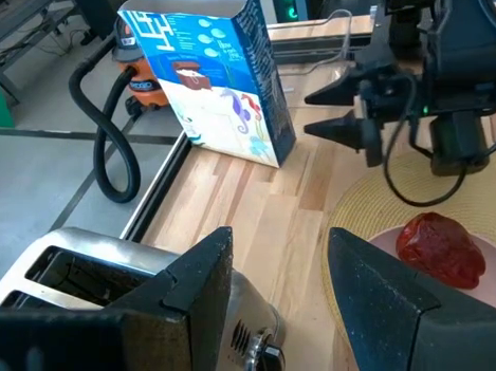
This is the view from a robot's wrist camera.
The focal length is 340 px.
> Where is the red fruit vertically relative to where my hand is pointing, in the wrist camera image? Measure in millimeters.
128 millimetres down.
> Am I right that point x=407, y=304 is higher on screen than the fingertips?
No.
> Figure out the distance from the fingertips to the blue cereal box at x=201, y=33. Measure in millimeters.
397 millimetres.
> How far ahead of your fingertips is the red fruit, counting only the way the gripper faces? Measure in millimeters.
211 millimetres.
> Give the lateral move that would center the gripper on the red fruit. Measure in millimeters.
177 millimetres right.
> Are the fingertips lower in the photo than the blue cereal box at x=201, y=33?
Yes.
